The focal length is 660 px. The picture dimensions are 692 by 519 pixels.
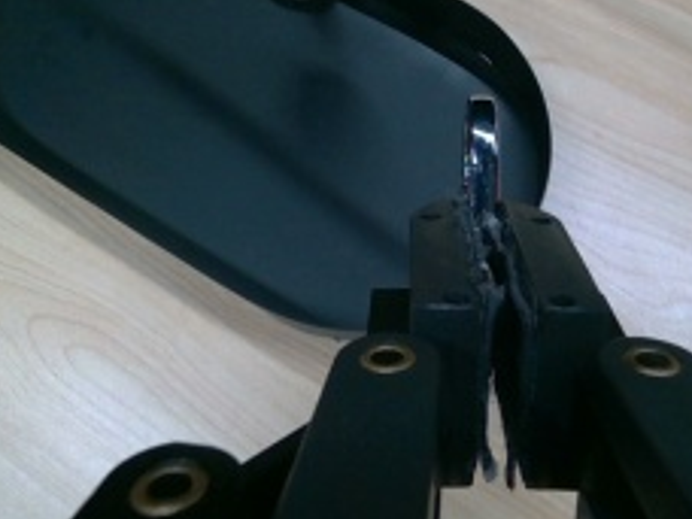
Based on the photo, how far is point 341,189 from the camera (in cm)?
28.9

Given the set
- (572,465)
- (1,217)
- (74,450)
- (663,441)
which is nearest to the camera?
(663,441)

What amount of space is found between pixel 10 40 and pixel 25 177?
0.235 feet

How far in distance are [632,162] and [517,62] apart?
6.8 cm

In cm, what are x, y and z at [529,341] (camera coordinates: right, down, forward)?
(2.2, 1.0, 7.8)

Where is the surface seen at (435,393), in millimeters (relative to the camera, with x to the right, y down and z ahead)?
(9, 14, 68)

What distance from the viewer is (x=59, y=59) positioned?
32.6 cm

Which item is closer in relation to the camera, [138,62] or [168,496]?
[168,496]

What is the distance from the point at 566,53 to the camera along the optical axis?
296mm

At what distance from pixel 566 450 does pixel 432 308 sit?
0.078 feet

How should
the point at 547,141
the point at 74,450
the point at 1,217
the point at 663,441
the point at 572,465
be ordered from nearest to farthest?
the point at 663,441 < the point at 572,465 < the point at 547,141 < the point at 74,450 < the point at 1,217

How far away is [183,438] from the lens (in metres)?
0.274

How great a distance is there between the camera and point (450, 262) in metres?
0.090

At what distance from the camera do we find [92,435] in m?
0.279

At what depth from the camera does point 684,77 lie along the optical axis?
28.5cm

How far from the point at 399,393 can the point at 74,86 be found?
29.9 cm

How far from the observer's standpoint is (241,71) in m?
0.311

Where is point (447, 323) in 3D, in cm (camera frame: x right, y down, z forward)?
(1.3, 0.8, 8.0)

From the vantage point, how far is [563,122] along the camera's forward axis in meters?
0.287

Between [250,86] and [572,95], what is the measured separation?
5.82 inches

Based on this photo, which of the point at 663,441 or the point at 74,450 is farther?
the point at 74,450

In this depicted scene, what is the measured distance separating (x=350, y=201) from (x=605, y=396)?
0.224 m

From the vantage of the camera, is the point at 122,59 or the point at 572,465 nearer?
the point at 572,465
